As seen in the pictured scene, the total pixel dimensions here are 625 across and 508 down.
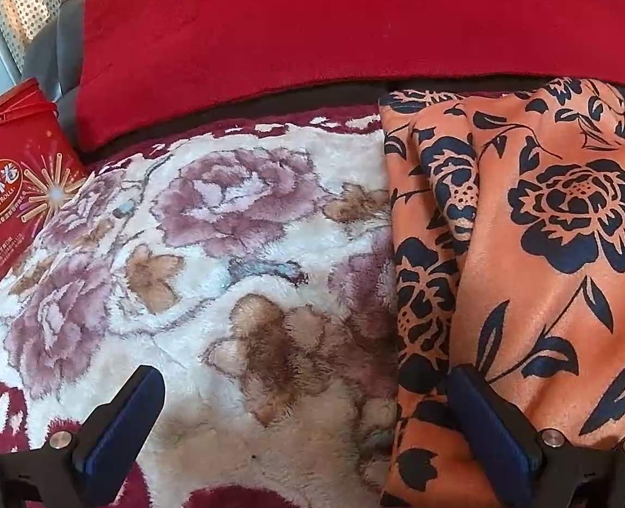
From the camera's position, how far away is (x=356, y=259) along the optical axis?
22.0 centimetres

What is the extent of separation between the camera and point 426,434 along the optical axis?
0.100 metres

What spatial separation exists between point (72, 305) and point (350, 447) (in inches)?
9.08

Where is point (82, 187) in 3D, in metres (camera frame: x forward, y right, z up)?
(0.419, -0.353, 0.108)

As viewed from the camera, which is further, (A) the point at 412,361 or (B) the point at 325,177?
(B) the point at 325,177

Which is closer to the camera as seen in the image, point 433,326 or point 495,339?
point 495,339

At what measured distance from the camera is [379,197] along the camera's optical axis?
0.258 m

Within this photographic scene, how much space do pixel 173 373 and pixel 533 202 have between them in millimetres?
212

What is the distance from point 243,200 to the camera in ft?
0.888

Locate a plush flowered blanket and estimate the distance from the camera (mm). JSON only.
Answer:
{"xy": [223, 279], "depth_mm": 217}

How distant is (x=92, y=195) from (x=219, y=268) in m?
0.280

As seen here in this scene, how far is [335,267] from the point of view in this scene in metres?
0.218

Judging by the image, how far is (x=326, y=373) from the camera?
0.170 metres

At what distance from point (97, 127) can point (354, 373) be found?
23.38 inches

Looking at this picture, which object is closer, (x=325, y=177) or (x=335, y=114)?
(x=325, y=177)

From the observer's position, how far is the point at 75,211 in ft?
1.144

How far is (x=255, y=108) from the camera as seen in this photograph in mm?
429

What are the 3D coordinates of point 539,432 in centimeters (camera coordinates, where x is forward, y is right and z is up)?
(6.1, 5.8, -4.4)

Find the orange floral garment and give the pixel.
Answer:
(550,279)
